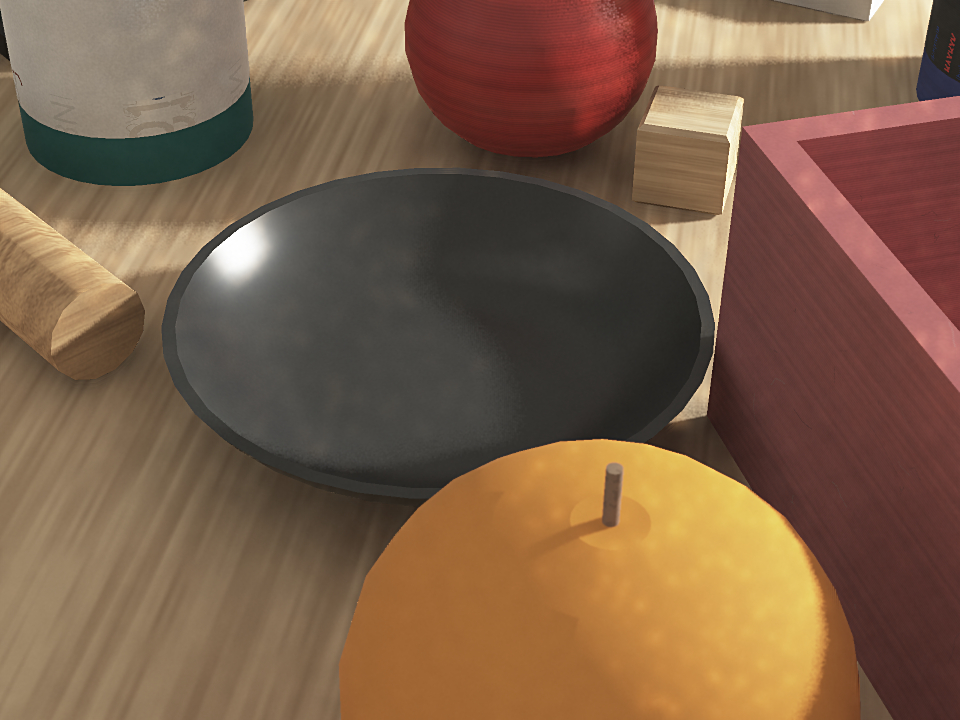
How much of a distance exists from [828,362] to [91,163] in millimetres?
226

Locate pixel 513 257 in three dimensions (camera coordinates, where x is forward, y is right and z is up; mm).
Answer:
(401, 8, 25)

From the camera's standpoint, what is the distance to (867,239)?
291 mm

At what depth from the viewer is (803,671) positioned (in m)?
0.228

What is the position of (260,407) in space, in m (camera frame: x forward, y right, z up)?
(0.357, -0.048, -0.010)

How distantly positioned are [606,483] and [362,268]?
18.2 cm

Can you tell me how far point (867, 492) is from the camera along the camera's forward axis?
0.295 meters

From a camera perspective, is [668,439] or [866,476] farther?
[668,439]

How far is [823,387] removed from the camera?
0.306m

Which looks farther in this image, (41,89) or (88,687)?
(41,89)

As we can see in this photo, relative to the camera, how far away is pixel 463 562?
233 millimetres

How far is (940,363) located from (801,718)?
68 millimetres

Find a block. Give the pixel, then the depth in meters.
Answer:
(687, 149), 0.423 meters

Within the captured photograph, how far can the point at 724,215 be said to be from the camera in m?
0.434

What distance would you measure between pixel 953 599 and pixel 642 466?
0.064 meters

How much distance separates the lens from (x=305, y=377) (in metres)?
0.372

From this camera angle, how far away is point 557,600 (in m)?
0.224

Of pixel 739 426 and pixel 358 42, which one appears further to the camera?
pixel 358 42
